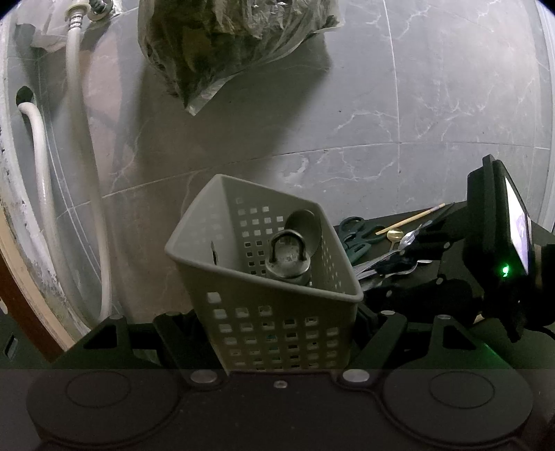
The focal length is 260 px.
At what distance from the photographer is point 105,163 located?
1.113 ft

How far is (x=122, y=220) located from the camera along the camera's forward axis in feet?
1.275

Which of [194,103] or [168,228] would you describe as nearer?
[194,103]

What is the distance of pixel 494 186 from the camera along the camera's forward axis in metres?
0.119

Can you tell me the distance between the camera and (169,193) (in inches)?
15.21

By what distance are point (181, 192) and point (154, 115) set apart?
13.2cm

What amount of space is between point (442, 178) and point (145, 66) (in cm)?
58.4

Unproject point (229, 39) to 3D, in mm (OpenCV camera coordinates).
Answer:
(-47, -182, 185)

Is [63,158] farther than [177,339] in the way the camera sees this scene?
Yes

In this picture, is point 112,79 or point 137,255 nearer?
point 112,79

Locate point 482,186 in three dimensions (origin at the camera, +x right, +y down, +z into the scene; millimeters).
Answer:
(132, -33, 129)

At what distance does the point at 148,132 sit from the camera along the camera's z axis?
33.5 cm

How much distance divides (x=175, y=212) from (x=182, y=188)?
4.3 cm

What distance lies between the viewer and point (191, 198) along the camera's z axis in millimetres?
398

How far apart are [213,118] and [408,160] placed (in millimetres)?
353

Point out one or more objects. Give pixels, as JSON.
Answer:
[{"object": "utensil caddy", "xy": [263, 277]}]

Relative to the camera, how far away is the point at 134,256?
42.3 centimetres

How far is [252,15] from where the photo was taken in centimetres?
17.7
